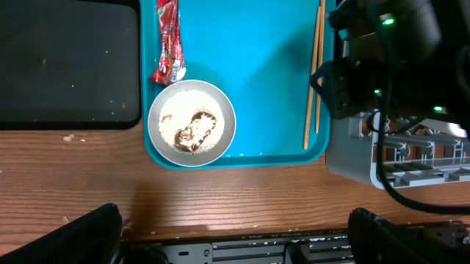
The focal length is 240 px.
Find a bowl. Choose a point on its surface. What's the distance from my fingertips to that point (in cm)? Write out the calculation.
Where the fingertips would meet: pixel (233, 217), depth ≈ 9.5 cm
Bowl: pixel (185, 160), depth ≈ 34.2 cm
Ahead = object depth - fingertip depth = 34.2 - 9.5 = 24.7 cm
Right of the fingertips ≈ -7.1 cm
Down from the fingertips ≈ 0.6 cm
Distance = √(ahead² + right² + down²) = √(24.7² + (-7.1)² + 0.6²) = 25.7 cm
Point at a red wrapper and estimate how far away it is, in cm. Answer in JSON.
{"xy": [170, 72], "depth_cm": 31.9}
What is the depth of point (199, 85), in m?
0.337
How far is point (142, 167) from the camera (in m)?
0.363
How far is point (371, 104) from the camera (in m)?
0.258
